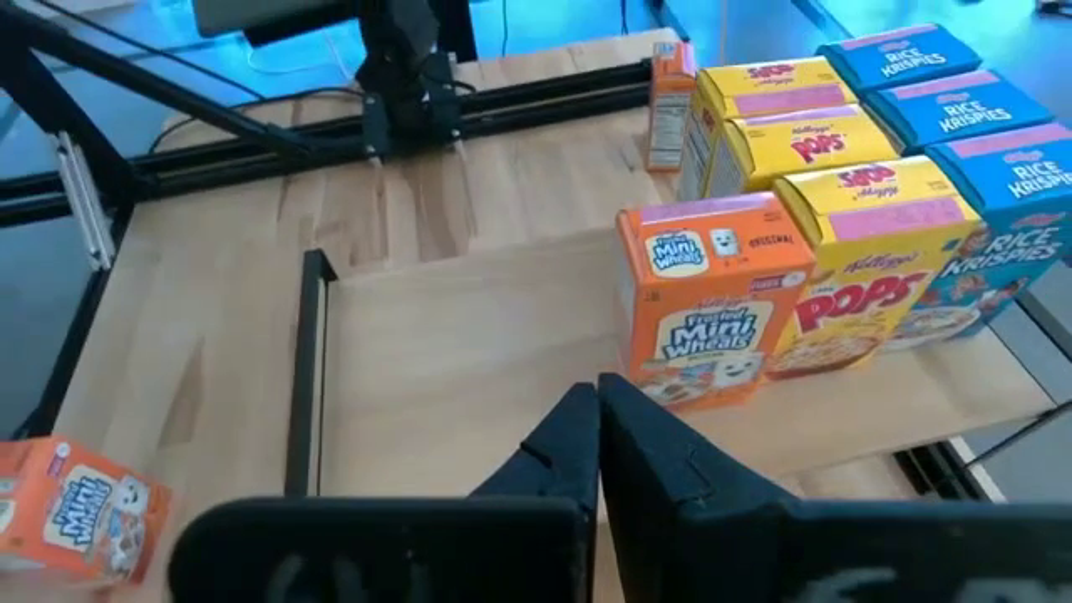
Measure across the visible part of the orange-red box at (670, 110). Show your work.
Physical size: about 13.7 cm
Edge pixels: (666, 170), (675, 42)
Size in pixels = sqrt((675 - 666)^2 + (170 - 42)^2) = 128 px
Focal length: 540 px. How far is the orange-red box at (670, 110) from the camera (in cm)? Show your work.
Distance = focal length * physical size / size in pixels = 540 * 13.7 / 128 = 57.8 cm
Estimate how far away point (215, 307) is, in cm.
56.6
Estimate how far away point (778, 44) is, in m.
2.615
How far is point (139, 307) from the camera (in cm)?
57.3
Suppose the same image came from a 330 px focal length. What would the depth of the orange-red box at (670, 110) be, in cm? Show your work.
Distance = focal length * physical size / size in pixels = 330 * 13.7 / 128 = 35.3 cm
